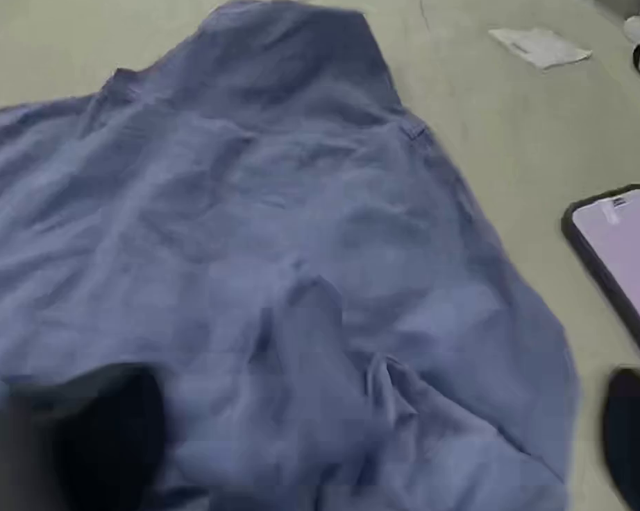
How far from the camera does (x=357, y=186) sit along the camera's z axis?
7.61 inches

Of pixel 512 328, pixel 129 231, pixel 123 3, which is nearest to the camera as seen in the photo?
pixel 512 328

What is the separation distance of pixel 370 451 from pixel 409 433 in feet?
0.047

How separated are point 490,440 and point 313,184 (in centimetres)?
13.9

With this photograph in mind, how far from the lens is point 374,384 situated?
137 mm

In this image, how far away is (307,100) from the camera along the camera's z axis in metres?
0.231

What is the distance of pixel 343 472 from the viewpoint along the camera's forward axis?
4.79 inches

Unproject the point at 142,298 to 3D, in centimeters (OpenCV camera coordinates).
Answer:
(-7.4, 2.0, 15.7)

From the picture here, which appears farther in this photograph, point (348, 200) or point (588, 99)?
point (588, 99)

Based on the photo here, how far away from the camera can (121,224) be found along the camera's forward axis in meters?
0.179

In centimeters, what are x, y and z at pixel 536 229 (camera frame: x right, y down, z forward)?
(11.1, -1.0, 18.4)

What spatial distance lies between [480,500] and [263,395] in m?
0.081

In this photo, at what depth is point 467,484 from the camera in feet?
0.375

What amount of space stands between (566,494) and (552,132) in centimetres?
22.9

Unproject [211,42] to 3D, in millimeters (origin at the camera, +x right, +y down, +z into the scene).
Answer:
(-75, -133, 226)

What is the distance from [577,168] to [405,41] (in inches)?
7.86

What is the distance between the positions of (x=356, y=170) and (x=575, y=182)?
0.136 meters

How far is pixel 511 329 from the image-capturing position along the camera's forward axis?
0.142 meters

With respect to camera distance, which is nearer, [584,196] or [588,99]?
[584,196]

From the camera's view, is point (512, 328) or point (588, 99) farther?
point (588, 99)

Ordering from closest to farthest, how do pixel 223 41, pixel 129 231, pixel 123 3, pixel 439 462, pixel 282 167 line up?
pixel 439 462, pixel 129 231, pixel 282 167, pixel 223 41, pixel 123 3

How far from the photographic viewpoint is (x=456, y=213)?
180mm

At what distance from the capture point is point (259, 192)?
192mm
